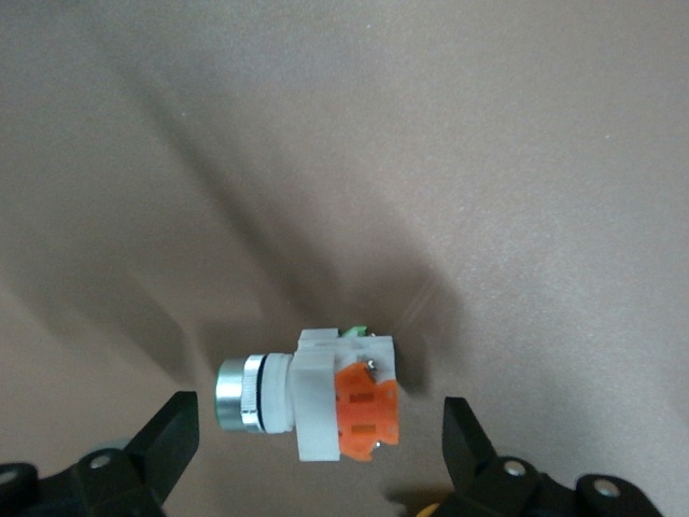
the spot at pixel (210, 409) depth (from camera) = 7 in.
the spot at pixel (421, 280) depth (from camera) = 6 in.
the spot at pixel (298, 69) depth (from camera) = 5 in.
